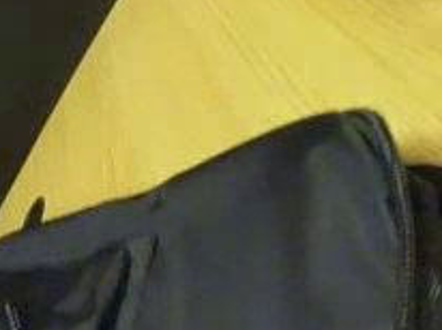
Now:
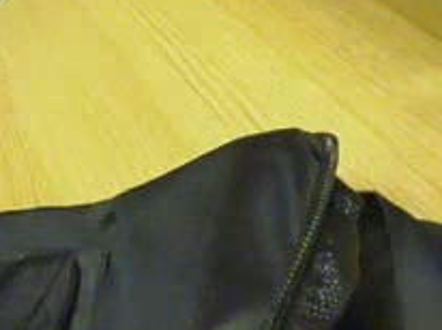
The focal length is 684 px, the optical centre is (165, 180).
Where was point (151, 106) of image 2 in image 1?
[218, 85]
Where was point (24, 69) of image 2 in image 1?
[128, 71]
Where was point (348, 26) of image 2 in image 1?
out of view
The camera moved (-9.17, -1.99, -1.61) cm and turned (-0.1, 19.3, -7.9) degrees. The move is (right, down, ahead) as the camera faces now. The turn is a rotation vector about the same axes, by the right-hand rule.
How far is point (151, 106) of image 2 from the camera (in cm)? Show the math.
Match in image 1: (218, 85)
Lens distortion: too large to triangulate
Depth ≈ 43.4 cm
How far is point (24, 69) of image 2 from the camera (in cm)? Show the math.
Match in image 1: (128, 71)
Lens distortion: too large to triangulate
Depth ≈ 57.3 cm
